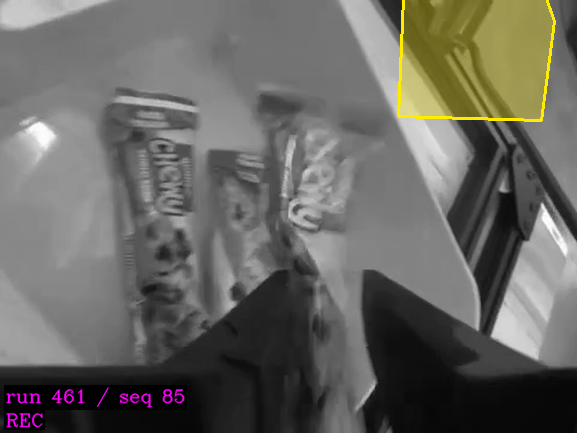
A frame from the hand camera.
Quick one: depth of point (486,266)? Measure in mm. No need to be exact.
314 mm
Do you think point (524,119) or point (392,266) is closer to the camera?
point (392,266)
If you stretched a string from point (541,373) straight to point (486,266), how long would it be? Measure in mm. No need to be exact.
305 mm
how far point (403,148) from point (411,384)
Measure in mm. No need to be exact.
123 mm
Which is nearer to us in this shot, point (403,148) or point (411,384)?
point (411,384)
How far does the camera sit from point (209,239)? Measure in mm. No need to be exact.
189 mm
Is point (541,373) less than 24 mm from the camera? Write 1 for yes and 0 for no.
0
